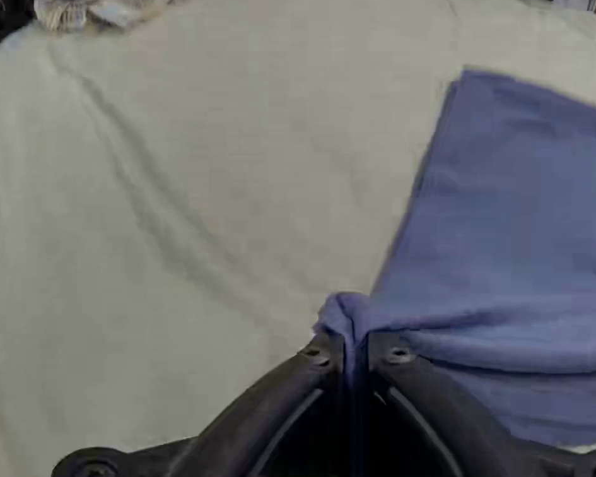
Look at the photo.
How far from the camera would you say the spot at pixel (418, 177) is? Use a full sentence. The distance between the camera and the spot at pixel (418, 177) comes out to 10.1 inches.
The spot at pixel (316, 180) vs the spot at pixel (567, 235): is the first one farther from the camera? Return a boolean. True
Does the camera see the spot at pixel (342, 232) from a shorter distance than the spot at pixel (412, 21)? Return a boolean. True
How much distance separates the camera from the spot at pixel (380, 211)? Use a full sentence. The distance between the camera and the spot at pixel (380, 211) comes out to 9.5 inches.
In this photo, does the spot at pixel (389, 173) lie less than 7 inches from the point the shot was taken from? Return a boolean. False
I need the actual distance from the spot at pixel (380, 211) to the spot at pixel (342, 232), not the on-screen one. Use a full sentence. The spot at pixel (380, 211) and the spot at pixel (342, 232) are 1.3 inches apart.
